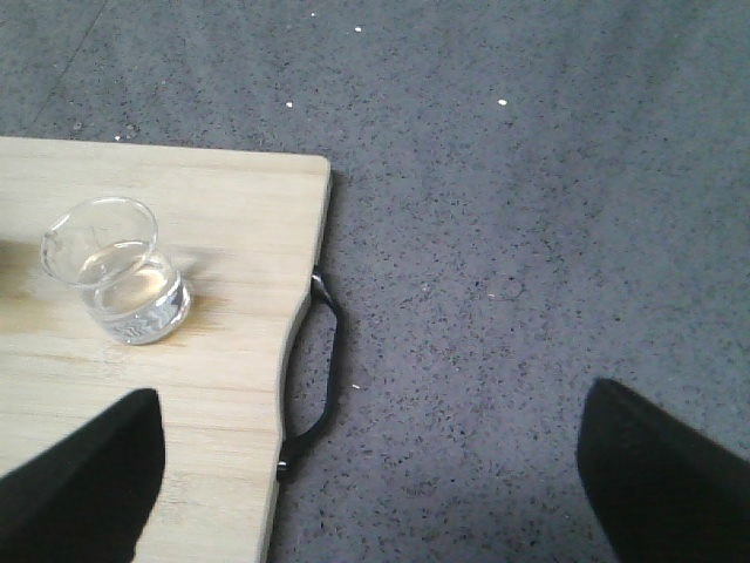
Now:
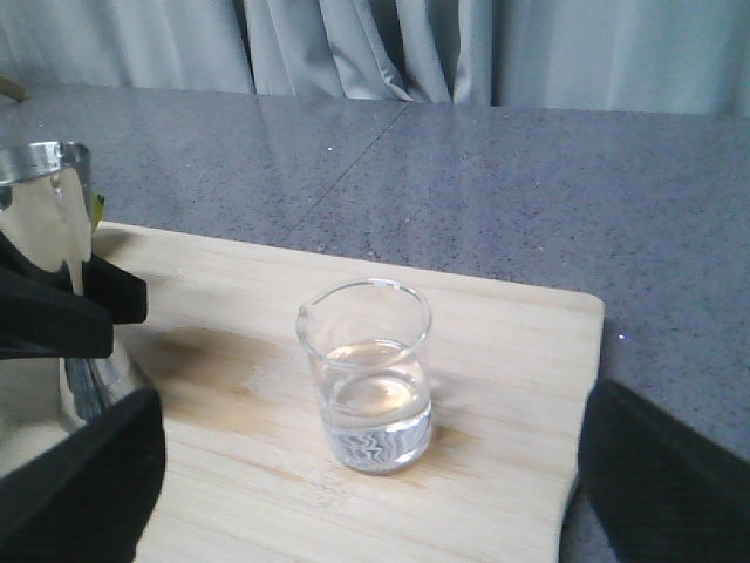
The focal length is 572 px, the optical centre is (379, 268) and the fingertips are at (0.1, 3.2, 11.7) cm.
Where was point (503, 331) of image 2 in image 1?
[247, 201]
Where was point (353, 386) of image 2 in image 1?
[111, 290]
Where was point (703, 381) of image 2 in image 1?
[402, 217]
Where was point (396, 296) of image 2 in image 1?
[125, 208]
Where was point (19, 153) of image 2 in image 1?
out of view
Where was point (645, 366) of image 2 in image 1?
[362, 211]
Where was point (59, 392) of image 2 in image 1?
out of view
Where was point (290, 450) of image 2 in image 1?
[73, 339]
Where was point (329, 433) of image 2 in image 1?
[101, 325]
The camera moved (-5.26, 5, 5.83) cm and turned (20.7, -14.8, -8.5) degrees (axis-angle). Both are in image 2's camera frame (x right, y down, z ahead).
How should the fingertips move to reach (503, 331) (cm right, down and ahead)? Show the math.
In image 1: (247, 201)
Lens distortion: small
Corrected for the turn = (247, 201) rotated by (-20.7, 14.8, 8.5) degrees = (393, 402)
Disparity in x = 393 − 503 = -110 px
Pixels from centre = 393 − 379 = 14 px
Depth = (focal length × move right − pixels from centre × move ahead) ÷ disparity = (572 × (-5.26) − 14 × 5.83) ÷ (-110) = (-3008.72 − 81.62) ÷ (-110) = -3090.34 ÷ (-110) = 28.1 cm
Right of the camera = (x − centre x) × depth ÷ focal length = (503 − 379) × 28.1 ÷ 572 = 6.1 cm
Down from the camera = (y − centre y) × depth ÷ focal length = (331 − 268) × 28.1 ÷ 572 = 3.1 cm
From the fingertips = (right, down, depth) − fingertips = (6.1, 3.1, 28.1) − (0.1, 3.2, 11.7) = (6.0, -0.1, 16.4) cm
Would the fingertips close on that exact spot? no
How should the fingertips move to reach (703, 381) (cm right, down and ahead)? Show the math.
In image 1: (402, 217)
Lens distortion: small
Corrected for the turn = (402, 217) rotated by (-20.7, 14.8, 8.5) degrees = (552, 447)
Disparity in x = 552 − 703 = -151 px
Pixels from centre = 552 − 379 = 173 px
Depth = (focal length × move right − pixels from centre × move ahead) ÷ disparity = (572 × (-5.26) − 173 × 5.83) ÷ (-151) = (-3008.72 − 1008.59) ÷ (-151) = -4017.31 ÷ (-151) = 26.6 cm
Right of the camera ≈ 14.9 cm
Down from the camera ≈ 5.2 cm
From the fingertips = (right, down, depth) − fingertips = (14.9, 5.2, 26.6) − (0.1, 3.2, 11.7) = (14.8, 2.0, 14.9) cm
Would the fingertips close on that exact spot? no
